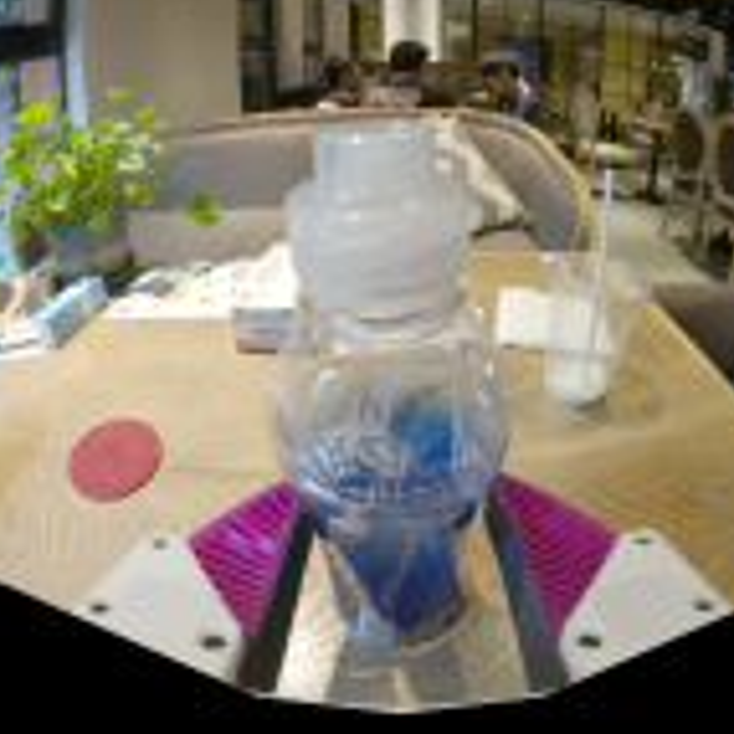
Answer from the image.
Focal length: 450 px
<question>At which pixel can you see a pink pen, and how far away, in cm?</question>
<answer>I can't tell, because I don't see any pink pen.</answer>
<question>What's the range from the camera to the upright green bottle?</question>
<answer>I can't spot any upright green bottle.</answer>
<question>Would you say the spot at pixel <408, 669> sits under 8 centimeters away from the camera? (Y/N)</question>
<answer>N</answer>
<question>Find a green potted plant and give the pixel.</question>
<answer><69, 187></answer>
